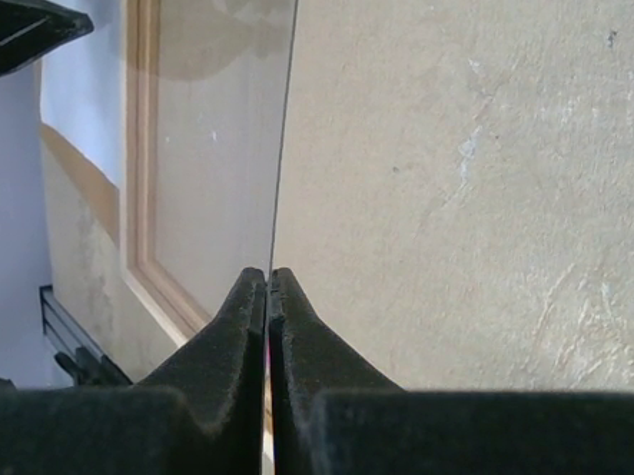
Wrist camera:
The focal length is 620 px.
Question: Estimate, in the real 3D scene, the distance from the spot at pixel x=445, y=326 to the spot at pixel x=560, y=42. I need it in cm. Leave out the unit.
Answer: 10.6

Question: Estimate, in the real 3D scene, the distance from the spot at pixel x=272, y=225 to the spot at pixel x=410, y=169. I need it in cm. Leave out the unit.
Answer: 10.4

Question: Estimate, in the real 3D scene, the distance from the spot at pixel x=288, y=218 to the spot at pixel x=618, y=129. I need it in cm. Leave out the unit.
Answer: 16.9

